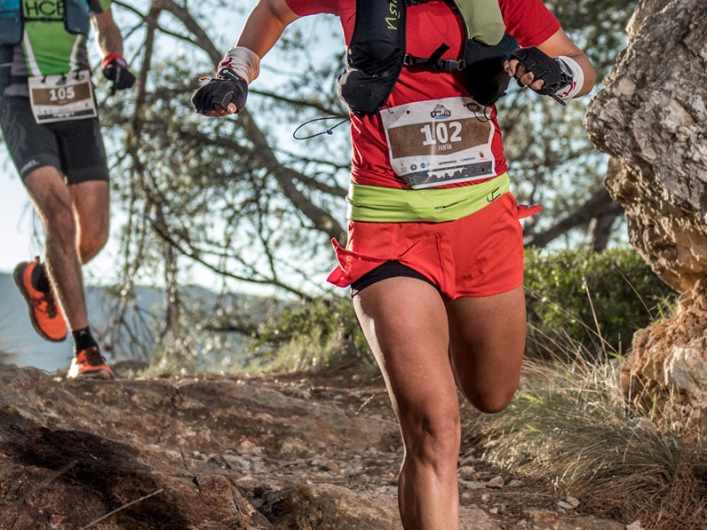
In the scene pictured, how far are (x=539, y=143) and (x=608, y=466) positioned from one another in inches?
273

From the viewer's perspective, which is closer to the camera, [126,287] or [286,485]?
[286,485]

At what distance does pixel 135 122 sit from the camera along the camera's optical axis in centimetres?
1037

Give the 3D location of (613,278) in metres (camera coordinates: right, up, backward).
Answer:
(1.73, -0.08, -8.15)

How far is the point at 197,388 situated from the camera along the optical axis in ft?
22.5

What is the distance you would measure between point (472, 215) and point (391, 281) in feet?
1.06

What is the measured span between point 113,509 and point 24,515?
31cm

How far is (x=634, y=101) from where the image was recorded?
17.5ft

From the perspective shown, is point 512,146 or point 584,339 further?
point 512,146

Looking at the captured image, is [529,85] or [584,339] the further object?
[584,339]

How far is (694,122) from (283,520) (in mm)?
2366

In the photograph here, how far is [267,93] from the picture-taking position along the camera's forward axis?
37.0ft

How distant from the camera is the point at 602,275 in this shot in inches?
322

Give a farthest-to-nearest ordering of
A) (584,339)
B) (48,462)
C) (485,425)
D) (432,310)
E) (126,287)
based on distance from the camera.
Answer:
(126,287)
(584,339)
(485,425)
(48,462)
(432,310)

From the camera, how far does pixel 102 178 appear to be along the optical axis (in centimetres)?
684

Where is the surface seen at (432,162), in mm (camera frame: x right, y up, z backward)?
(233, 302, -3568)

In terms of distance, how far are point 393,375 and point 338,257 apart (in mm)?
437

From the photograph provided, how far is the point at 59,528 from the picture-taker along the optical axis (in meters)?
4.22

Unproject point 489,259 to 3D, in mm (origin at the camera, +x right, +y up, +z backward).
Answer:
(406, 18, -3643)

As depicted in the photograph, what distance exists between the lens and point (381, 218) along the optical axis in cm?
360

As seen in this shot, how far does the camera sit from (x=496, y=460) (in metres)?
6.08

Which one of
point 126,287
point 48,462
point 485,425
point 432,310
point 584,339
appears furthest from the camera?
point 126,287

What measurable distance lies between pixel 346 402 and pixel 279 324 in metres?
3.13
